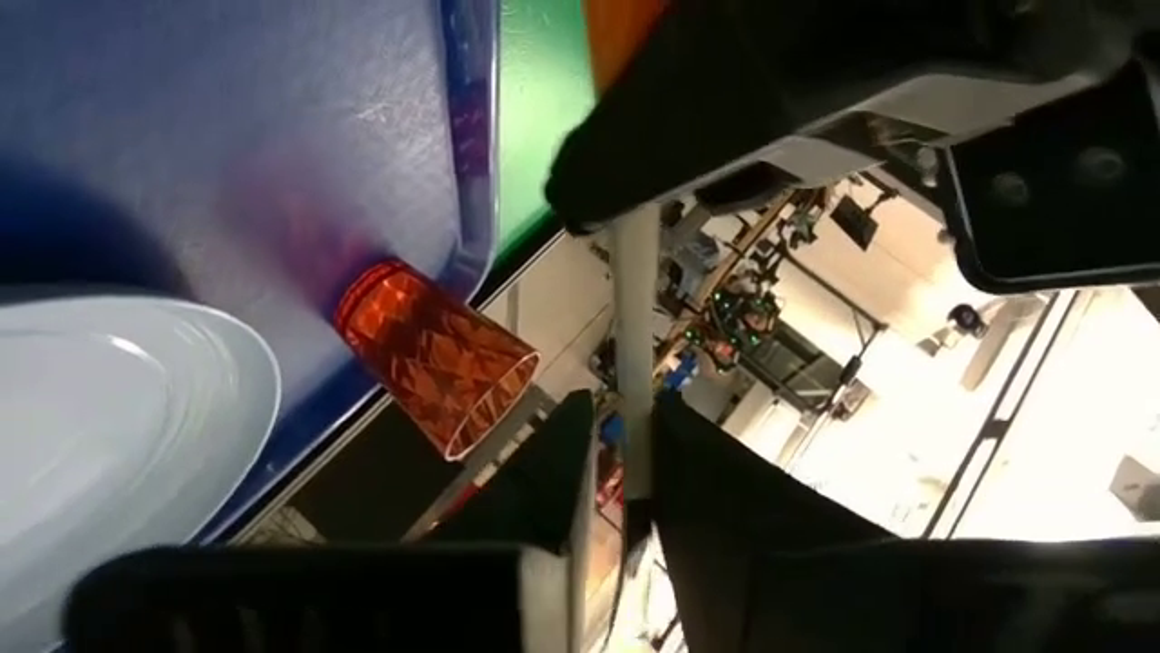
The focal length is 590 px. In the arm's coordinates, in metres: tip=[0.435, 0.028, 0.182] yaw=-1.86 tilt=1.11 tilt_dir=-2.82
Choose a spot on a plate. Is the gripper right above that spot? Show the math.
Plate: pixel (142, 381)
Spot straight below the gripper: above the picture
Offset right in the picture ≈ -0.100 m
Offset up in the picture ≈ -0.156 m
Picture right, in the arm's axes = (cos(yaw), sin(yaw)) = (cos(-1.86), sin(-1.86)) = (-0.285, -0.958)
Picture up, in the arm's axes = (-sin(yaw), cos(yaw)) = (0.958, -0.285)
Move = offset right × picture right + offset up × picture up = -0.100 × (-0.285, -0.958) + (-0.156) × (0.958, -0.285) = (-0.121, 0.140) m
Goal = tip + move = (0.435, 0.028) + (-0.121, 0.140) = (0.314, 0.168) m
Length of the move = √((-0.121)² + 0.140²) = 0.185 m
Lined up (within 0.02 m)? 0.185 ≥ 0.02, so no
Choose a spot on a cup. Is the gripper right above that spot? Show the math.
Cup: pixel (454, 365)
Spot straight below the gripper: above the picture
Offset right in the picture ≈ 0.011 m
Offset up in the picture ≈ -0.238 m
Picture right, in the arm's axes = (cos(yaw), sin(yaw)) = (cos(-1.86), sin(-1.86)) = (-0.285, -0.958)
Picture up, in the arm's axes = (-sin(yaw), cos(yaw)) = (0.958, -0.285)
Move = offset right × picture right + offset up × picture up = 0.011 × (-0.285, -0.958) + (-0.238) × (0.958, -0.285) = (-0.231, 0.057) m
Goal = tip + move = (0.435, 0.028) + (-0.231, 0.057) = (0.204, 0.085) m
Length of the move = √((-0.231)² + 0.057²) = 0.238 m
Lined up (within 0.02 m)? 0.238 ≥ 0.02, so no
